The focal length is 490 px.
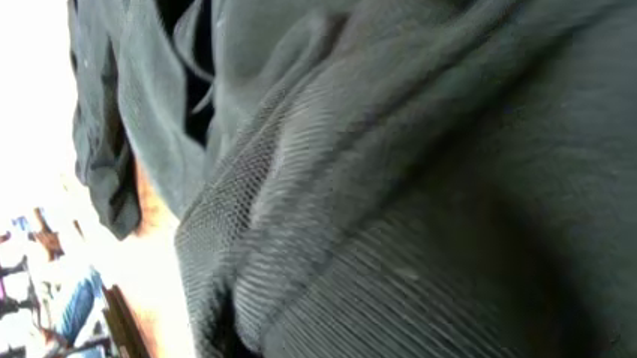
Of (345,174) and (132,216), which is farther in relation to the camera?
(132,216)

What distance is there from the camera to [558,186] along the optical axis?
0.276 ft

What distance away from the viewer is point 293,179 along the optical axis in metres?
0.081

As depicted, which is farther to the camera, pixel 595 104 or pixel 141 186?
pixel 141 186

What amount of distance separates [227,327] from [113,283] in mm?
631

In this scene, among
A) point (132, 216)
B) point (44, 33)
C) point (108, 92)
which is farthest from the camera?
point (44, 33)

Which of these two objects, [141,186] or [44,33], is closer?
[141,186]

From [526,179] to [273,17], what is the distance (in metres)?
0.073

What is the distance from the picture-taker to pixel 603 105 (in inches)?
3.22

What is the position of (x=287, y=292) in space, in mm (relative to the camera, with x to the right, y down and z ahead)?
(-5, 18, 78)

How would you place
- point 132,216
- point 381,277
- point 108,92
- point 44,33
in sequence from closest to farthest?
point 381,277 < point 108,92 < point 132,216 < point 44,33

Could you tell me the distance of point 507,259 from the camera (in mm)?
79

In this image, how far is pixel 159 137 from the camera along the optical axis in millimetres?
232

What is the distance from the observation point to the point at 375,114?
80mm

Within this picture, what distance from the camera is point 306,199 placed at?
0.258 ft

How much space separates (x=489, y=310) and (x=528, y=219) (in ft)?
0.067

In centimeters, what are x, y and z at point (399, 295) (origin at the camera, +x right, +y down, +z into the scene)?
(1.2, 1.8, 7.2)

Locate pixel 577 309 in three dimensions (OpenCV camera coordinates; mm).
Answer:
(47, 24, 85)

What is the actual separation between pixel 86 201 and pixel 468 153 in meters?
0.767

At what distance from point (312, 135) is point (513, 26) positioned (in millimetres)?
40

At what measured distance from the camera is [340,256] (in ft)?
0.249

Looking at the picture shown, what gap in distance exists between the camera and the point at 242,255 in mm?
81

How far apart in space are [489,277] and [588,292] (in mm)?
24
